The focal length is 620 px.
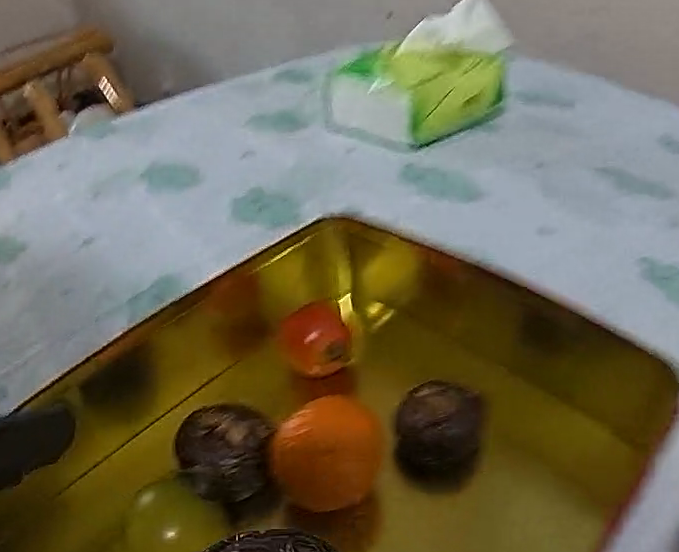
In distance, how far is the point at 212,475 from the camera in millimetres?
198

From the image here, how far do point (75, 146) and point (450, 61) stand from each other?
351mm

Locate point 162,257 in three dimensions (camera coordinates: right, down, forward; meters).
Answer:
(-0.105, -0.013, 0.361)

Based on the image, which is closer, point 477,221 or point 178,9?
point 477,221

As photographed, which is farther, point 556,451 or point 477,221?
point 477,221

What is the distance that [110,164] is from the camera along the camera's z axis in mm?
501

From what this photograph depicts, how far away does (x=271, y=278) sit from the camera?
0.27 m

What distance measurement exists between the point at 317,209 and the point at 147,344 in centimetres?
19.0

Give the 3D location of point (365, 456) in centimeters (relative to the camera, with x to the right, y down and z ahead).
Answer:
(0.9, 5.8, 19.3)

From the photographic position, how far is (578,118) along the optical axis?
538mm

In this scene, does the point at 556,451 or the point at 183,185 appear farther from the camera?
the point at 183,185

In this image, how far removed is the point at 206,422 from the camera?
21.0 centimetres

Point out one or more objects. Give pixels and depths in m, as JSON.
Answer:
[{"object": "red tomato", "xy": [317, 339], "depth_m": 0.251}, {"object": "green fruit", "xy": [172, 522], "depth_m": 0.173}, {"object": "gold tray", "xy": [652, 392], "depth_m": 0.204}, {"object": "orange mandarin", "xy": [327, 452], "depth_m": 0.190}]

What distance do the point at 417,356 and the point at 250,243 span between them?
0.14 meters

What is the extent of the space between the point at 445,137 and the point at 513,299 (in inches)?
11.01

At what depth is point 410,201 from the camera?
40.0 centimetres

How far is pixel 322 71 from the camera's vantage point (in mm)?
679

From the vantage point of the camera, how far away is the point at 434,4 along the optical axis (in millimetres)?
1047
